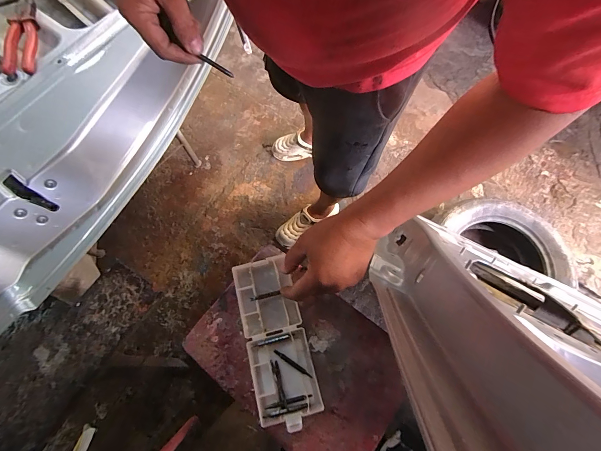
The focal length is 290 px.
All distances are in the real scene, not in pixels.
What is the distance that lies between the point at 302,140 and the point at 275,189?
0.24 m

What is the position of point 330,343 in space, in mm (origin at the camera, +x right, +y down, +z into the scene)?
(44, 175, 434)

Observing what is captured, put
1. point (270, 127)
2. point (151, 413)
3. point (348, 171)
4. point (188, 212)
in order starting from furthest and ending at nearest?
point (270, 127) → point (188, 212) → point (151, 413) → point (348, 171)

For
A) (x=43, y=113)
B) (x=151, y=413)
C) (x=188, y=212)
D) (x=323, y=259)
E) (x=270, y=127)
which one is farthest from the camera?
(x=270, y=127)

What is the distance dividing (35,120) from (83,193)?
13.0 centimetres

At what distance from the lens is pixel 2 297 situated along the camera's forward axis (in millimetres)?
444

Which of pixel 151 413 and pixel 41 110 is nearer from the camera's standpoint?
pixel 41 110

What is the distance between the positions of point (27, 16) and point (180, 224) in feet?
2.63

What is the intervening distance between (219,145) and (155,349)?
35.50 inches

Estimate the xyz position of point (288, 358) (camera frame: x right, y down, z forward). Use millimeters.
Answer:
(-18, 193, 424)

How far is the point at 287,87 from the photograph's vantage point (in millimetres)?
859

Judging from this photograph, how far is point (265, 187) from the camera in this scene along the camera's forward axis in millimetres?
1318

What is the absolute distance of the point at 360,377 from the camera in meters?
0.42

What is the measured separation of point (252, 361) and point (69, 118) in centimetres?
47.6

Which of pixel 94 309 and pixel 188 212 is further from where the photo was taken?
pixel 188 212

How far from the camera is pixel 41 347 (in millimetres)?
731

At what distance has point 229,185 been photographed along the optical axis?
4.318 ft

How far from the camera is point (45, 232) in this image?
1.564ft

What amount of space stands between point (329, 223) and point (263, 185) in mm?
979

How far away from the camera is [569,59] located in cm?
20.8

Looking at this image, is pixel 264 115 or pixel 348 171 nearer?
pixel 348 171

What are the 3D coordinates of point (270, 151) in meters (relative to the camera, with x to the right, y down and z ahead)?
(-0.139, -0.344, 1.363)

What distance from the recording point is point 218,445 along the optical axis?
61.2cm
